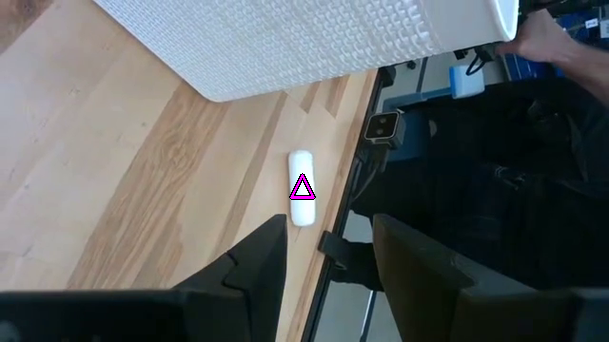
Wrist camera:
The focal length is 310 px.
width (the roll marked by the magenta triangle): 2.8 centimetres
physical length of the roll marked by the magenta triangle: 8.1 centimetres
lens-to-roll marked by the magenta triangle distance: 32.4 centimetres
